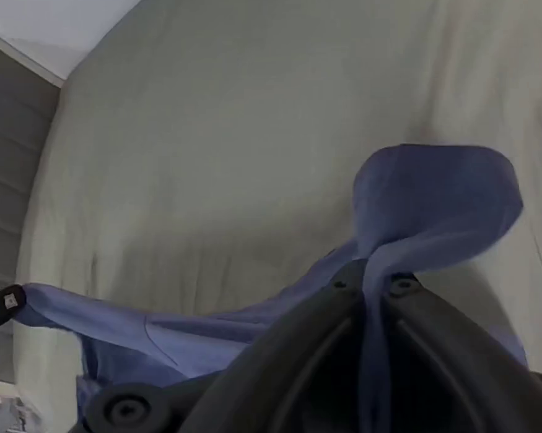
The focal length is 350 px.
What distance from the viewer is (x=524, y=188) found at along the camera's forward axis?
0.213 meters

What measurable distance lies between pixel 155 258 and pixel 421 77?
39.7cm

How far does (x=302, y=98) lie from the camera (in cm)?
37.0

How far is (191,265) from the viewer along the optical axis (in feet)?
1.391

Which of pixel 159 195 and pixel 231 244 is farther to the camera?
pixel 159 195

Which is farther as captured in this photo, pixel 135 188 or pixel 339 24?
pixel 135 188

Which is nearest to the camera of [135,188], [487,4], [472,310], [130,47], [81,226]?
[472,310]

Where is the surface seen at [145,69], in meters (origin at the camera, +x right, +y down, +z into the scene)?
(-0.270, -0.277, 0.662)

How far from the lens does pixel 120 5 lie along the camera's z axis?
37.86 inches

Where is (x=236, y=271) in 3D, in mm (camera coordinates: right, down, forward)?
(-37, 59, 377)

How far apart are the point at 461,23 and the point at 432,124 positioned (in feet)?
0.379

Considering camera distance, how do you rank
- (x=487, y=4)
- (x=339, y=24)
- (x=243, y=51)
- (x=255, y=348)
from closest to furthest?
(x=255, y=348) < (x=487, y=4) < (x=339, y=24) < (x=243, y=51)

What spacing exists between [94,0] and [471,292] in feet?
4.105

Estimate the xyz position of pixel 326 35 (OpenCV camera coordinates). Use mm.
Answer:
(58, -211, 371)

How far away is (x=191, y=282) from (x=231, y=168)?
14.2 cm

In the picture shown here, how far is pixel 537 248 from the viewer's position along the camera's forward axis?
0.202 meters

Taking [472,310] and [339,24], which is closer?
[472,310]

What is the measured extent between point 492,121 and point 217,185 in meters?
0.308

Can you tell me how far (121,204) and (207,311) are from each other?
27.9 centimetres

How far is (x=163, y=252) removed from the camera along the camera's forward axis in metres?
0.467

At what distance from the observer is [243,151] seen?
1.339 ft

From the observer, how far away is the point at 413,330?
0.252 ft

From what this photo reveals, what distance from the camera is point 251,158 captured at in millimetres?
398
